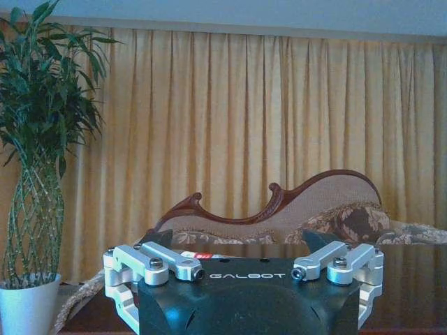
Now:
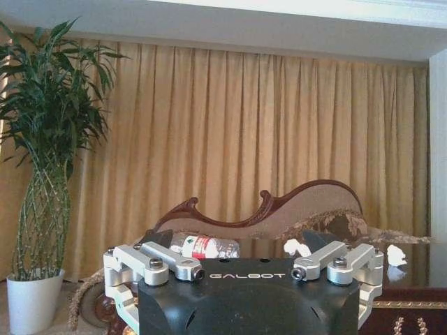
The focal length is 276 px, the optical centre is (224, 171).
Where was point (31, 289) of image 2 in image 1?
[24, 297]
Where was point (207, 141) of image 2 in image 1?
[210, 132]
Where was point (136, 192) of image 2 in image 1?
[136, 189]
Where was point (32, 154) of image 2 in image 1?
[19, 151]
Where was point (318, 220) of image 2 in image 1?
[334, 215]
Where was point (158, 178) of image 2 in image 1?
[159, 173]
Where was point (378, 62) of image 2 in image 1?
[393, 40]
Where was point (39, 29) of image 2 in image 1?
[16, 10]
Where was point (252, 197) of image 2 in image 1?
[260, 191]
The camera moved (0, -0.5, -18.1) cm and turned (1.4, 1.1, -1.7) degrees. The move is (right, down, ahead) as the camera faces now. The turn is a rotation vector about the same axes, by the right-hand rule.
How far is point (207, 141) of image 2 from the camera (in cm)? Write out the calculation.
Same point in image 1: (210, 132)
Lens distortion: small
With the camera's turn undone = (210, 132) rotated by (-1.4, -1.1, 1.7) degrees = (206, 138)
Parallax in y = 138 − 141 = -3 px, too small to triangulate
Depth by eye ≈ 268.9 cm
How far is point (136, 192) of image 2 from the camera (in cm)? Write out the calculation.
Same point in image 1: (136, 189)
Lens distortion: small
With the camera's turn undone = (136, 189) rotated by (-1.4, -1.1, 1.7) degrees = (129, 193)
Parallax in x = 129 − 136 = -7 px, too small to triangulate
Depth by eye ≈ 261.5 cm
